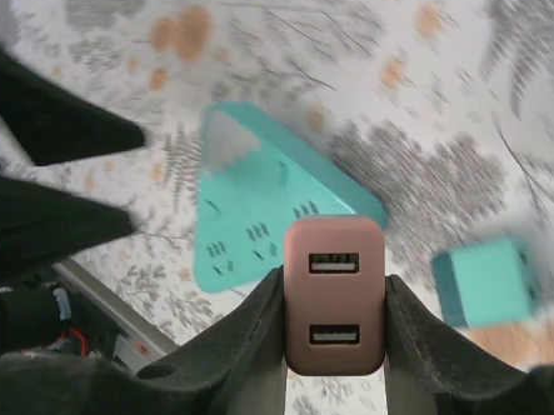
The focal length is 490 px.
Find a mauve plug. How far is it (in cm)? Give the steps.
Position in the image: (333, 328)
Opposite edges: (334, 215), (334, 374)
Apparent size = 374 - 215 = 159 px
Real size ~ 4.2 cm
Depth = focal length * real size / apparent size = 490 * 4.2 / 159 = 12.9 cm
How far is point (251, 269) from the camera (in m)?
0.326
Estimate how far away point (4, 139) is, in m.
0.625
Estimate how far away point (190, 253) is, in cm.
40.9
